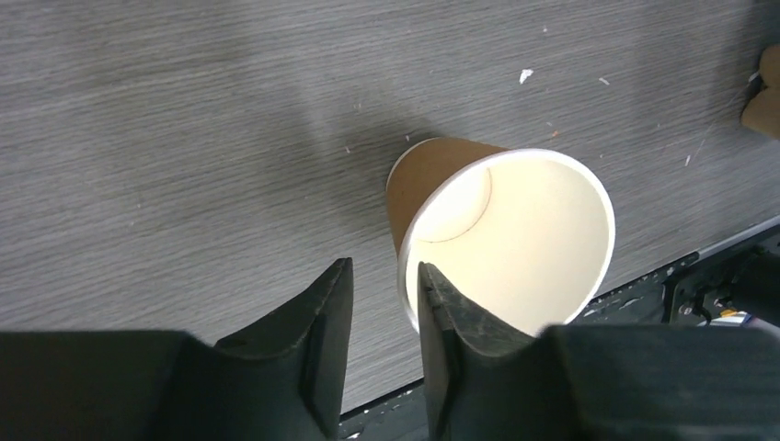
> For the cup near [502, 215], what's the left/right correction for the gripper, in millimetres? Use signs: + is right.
+64
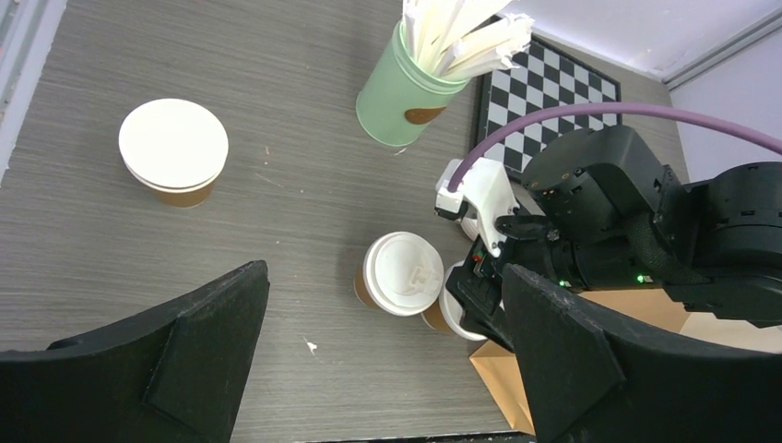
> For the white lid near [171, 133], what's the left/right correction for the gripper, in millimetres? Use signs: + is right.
-197
